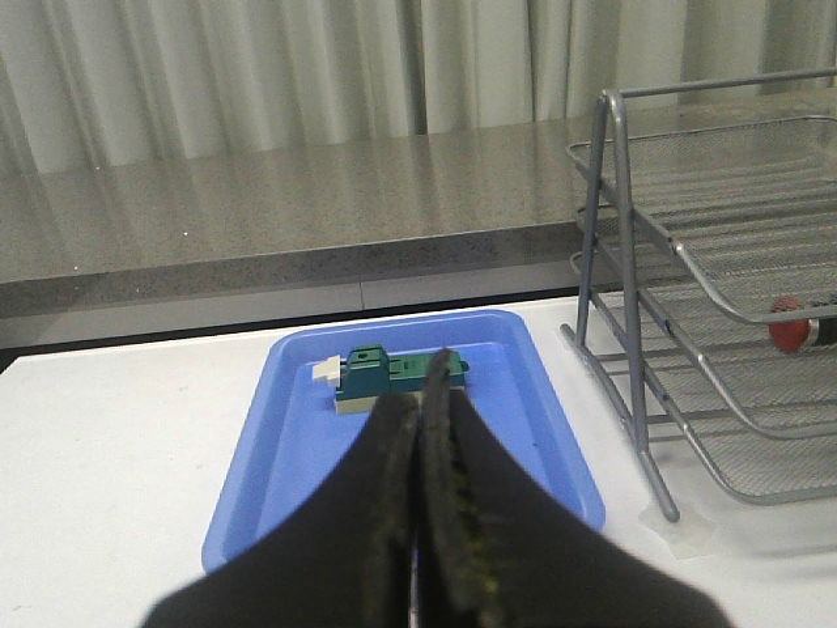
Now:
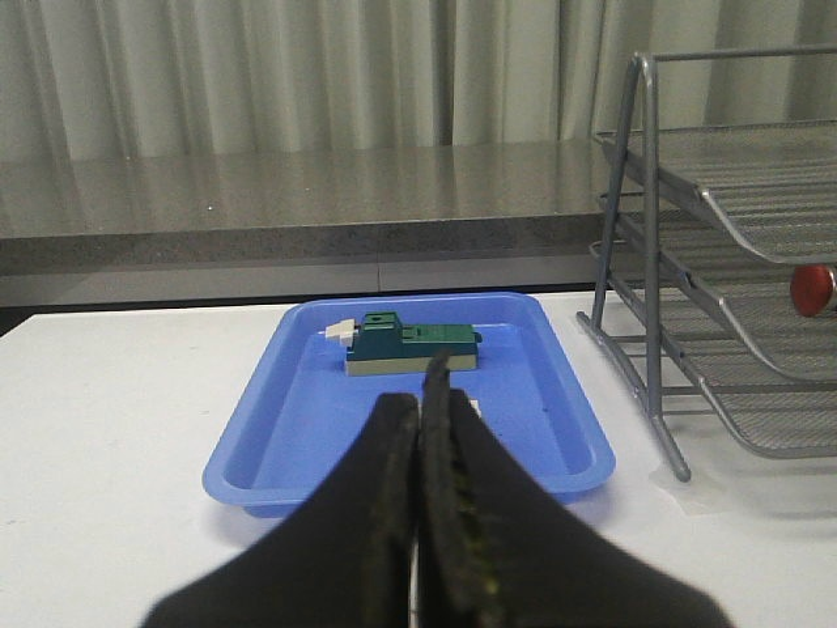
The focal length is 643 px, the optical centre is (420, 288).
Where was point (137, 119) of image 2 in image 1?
[103, 127]
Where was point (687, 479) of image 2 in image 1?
[676, 520]
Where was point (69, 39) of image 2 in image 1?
[24, 50]
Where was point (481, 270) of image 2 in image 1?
[465, 282]
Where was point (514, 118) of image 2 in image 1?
[489, 103]
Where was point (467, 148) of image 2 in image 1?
[443, 138]
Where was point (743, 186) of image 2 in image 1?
[719, 207]
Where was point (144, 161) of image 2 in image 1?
[115, 172]
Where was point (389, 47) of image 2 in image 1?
[356, 37]
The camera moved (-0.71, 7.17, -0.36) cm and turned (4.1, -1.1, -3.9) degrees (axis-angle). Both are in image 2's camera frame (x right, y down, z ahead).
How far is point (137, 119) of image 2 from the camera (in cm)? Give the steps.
In image 1: (103, 127)
Lens distortion: small
Without the rotation = (103, 127) rotated by (-4.1, 1.1, 3.9) degrees = (133, 156)
Disparity in y = 156 - 119 = 37 px
Pixels from centre = 156 - 288 = -132 px
Depth = (focal length * move down - pixels from centre * move ahead) / disparity = (643 * 7.17 - (-132) * (-0.36)) / 37 = (4610.31 - 47.52) / 37 = 4562.79 / 37 = 123.3 cm
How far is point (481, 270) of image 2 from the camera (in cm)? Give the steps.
In image 1: (465, 282)
Lens distortion: small
Without the rotation = (465, 282) rotated by (-4.1, 1.1, 3.9) degrees = (476, 332)
Disparity in y = 332 - 270 = 62 px
Pixels from centre = 332 - 288 = 44 px
Depth = (focal length * move down - pixels from centre * move ahead) / disparity = (643 * 7.17 - 44 * (-0.36)) / 62 = (4610.31 - (-15.84)) / 62 = 4626.15 / 62 = 74.6 cm
